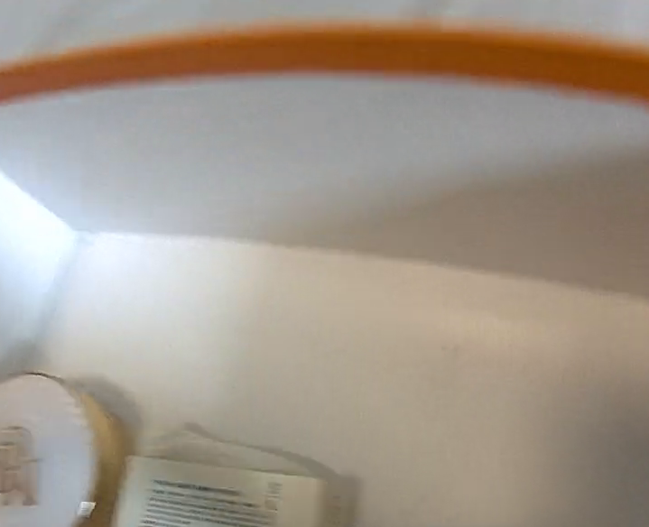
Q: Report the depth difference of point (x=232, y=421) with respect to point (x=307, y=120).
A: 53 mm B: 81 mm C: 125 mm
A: A
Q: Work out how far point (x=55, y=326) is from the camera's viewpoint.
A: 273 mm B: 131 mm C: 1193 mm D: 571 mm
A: A
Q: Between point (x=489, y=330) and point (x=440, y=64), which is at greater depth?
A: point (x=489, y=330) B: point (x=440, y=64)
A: A
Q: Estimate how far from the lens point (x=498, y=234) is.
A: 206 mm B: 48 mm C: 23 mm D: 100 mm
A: A
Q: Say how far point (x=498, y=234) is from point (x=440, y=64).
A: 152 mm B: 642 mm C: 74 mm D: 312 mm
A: C
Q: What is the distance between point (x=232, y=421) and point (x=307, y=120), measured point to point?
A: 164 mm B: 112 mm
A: B
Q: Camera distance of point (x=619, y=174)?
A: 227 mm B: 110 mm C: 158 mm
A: C
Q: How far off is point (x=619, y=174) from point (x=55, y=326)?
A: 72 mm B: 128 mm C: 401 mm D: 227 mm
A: D
